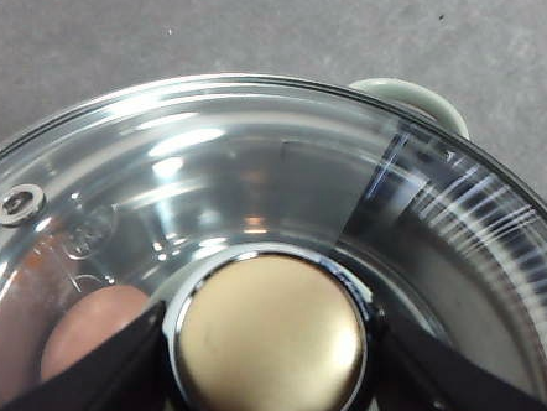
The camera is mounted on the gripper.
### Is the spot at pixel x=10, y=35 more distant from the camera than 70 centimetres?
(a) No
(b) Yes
a

